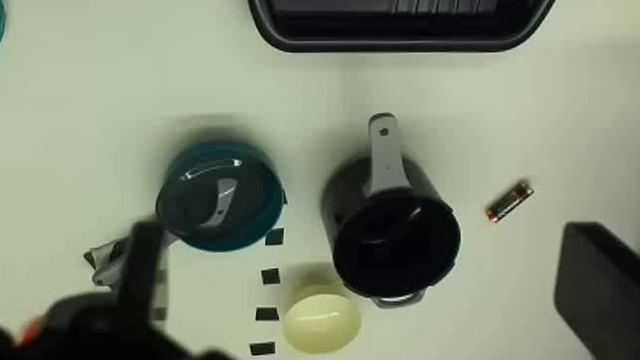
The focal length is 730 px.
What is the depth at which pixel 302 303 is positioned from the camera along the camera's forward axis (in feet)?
2.478

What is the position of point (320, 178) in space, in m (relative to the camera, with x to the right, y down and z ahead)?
(0.000, -0.002, 0.703)

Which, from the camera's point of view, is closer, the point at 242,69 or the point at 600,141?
the point at 242,69

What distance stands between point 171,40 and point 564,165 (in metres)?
0.400

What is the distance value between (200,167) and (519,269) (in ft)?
1.238

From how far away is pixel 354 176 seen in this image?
26.58 inches

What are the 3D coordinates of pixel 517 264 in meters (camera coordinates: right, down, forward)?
(0.205, 0.088, 0.807)

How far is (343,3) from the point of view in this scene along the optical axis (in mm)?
611

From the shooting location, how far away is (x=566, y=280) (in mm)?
165

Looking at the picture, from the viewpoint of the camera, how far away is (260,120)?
0.656 m

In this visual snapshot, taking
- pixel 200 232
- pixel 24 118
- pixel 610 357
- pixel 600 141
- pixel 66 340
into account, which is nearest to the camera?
pixel 66 340

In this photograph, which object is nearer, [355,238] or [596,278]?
[596,278]

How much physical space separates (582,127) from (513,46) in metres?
0.129

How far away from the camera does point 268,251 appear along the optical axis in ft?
2.428

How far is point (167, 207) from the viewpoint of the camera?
0.639 metres

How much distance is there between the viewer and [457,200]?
74.4 centimetres

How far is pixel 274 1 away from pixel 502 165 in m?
0.283

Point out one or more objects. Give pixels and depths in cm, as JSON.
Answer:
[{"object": "cream bowl", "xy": [321, 321], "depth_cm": 77.4}, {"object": "battery", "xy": [509, 201], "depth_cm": 74.2}]
